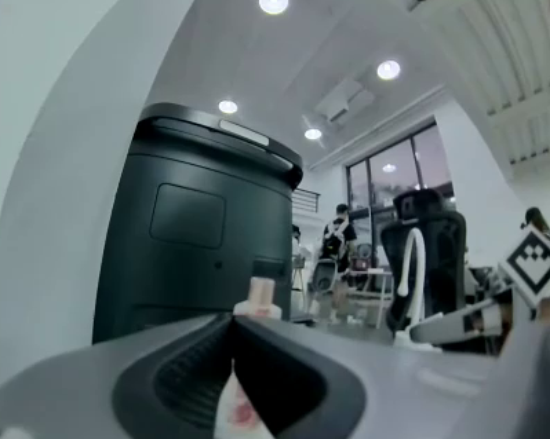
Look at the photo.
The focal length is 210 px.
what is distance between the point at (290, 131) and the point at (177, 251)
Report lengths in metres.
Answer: 7.508
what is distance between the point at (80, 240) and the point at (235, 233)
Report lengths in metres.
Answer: 0.320
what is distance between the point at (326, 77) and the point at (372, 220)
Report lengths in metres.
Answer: 4.670
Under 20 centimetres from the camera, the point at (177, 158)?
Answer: no
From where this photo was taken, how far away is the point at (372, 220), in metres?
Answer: 7.007
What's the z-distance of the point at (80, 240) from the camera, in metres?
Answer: 0.176
